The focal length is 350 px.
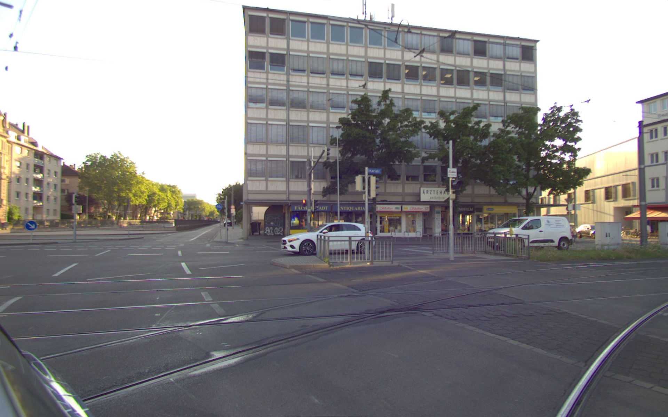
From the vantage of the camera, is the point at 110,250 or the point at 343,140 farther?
the point at 343,140

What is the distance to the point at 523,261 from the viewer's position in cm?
1327

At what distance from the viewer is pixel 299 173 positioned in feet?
101

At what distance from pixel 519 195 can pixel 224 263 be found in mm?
25392

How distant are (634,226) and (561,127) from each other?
29857mm

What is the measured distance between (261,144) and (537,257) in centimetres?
2263

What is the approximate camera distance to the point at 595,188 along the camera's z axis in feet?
170

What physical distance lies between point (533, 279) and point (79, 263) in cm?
1445

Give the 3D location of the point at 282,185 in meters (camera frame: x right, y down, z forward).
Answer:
(-4.00, -1.85, 30.20)

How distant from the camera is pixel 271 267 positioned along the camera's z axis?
1121 centimetres

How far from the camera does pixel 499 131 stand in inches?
1357

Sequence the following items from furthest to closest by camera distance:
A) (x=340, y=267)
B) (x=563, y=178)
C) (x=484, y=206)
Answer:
(x=484, y=206)
(x=563, y=178)
(x=340, y=267)

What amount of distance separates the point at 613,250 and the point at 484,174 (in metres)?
12.8

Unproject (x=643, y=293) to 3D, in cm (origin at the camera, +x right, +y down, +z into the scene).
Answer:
(674, 179, 744)

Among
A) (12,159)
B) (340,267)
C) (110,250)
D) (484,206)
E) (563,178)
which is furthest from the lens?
(12,159)

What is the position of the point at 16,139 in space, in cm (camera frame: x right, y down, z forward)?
(-6019, -1271, 6698)

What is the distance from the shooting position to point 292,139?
30.4 metres

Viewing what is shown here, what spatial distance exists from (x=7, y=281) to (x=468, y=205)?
30.7 m

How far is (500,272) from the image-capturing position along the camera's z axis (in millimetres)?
10441

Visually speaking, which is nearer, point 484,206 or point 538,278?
point 538,278

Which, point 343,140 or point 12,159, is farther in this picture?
point 12,159

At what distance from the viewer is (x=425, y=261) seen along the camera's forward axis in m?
13.2

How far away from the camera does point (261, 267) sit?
11292 mm
